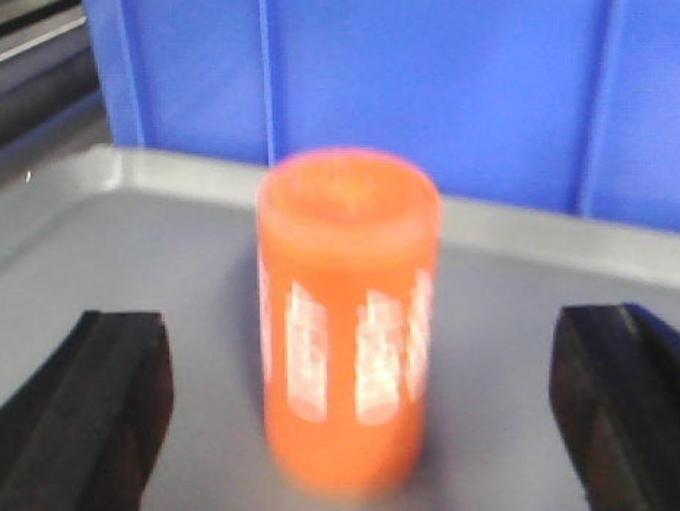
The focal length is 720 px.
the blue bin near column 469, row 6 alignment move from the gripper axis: right 48mm, then up 25mm
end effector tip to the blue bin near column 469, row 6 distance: 190mm
